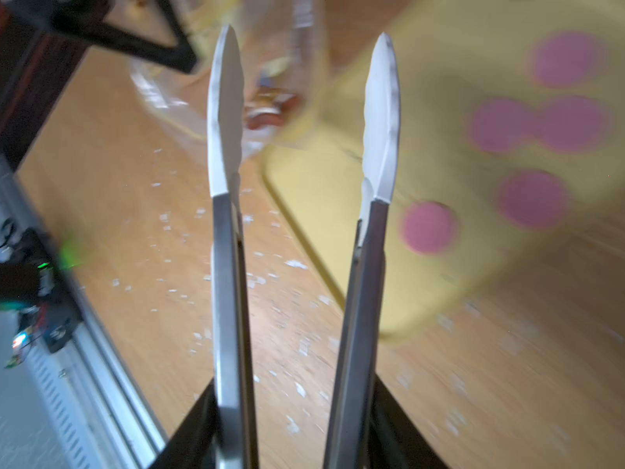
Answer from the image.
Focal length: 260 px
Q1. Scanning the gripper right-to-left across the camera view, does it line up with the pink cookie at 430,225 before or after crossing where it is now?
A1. before

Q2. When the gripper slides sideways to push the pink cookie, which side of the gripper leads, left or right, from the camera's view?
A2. right

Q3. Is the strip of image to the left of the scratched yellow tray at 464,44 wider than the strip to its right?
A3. yes

